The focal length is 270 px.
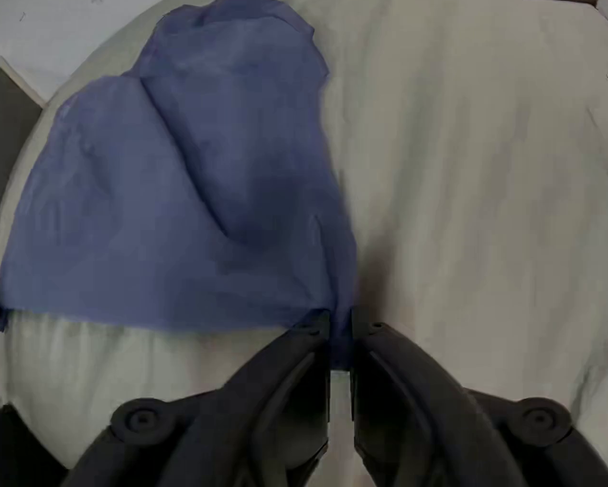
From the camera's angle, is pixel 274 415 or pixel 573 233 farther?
pixel 573 233

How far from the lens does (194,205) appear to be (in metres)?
0.165

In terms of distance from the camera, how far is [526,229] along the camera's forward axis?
0.343 ft

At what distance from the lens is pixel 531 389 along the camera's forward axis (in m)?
0.084

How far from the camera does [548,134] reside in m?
0.110

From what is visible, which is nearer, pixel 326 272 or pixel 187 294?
pixel 326 272

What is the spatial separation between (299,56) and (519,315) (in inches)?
8.68

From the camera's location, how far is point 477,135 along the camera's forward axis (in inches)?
4.99

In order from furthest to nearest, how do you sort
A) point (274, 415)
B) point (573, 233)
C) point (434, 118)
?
point (434, 118)
point (573, 233)
point (274, 415)

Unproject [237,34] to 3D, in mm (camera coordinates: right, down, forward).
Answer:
(-61, -168, 175)

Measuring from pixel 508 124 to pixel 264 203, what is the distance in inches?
6.19

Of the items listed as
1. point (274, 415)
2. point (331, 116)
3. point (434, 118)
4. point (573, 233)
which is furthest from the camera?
point (331, 116)

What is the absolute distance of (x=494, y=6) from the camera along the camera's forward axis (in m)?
0.154

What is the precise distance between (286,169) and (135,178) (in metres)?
0.120

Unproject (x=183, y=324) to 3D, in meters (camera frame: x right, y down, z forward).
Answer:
(-0.073, 0.050, 0.153)

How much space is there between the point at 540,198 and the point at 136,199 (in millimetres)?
258

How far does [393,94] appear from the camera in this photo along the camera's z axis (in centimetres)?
15.4

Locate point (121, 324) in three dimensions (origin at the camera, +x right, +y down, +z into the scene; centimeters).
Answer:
(-13.4, 6.3, 16.8)

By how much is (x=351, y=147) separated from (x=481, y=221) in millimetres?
84

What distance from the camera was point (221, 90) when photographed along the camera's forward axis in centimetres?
17.5

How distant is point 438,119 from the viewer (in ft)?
0.451

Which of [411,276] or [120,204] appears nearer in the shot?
[411,276]

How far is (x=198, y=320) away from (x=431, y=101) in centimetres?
19.7
